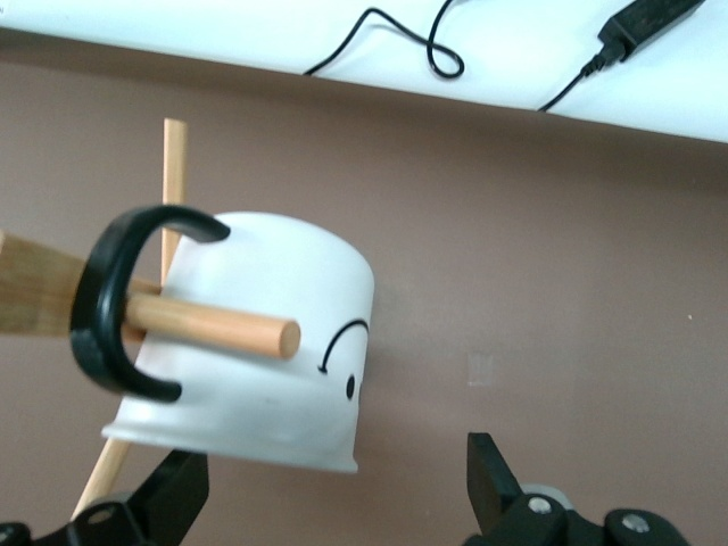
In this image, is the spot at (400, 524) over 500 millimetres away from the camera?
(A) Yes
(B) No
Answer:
B
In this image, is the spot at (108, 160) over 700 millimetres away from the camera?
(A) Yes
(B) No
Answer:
B
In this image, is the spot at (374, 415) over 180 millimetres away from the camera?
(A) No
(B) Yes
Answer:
B
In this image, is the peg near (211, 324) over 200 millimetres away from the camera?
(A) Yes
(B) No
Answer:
B
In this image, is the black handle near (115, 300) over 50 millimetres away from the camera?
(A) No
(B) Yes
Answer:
B
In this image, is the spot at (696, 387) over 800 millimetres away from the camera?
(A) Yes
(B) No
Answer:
B
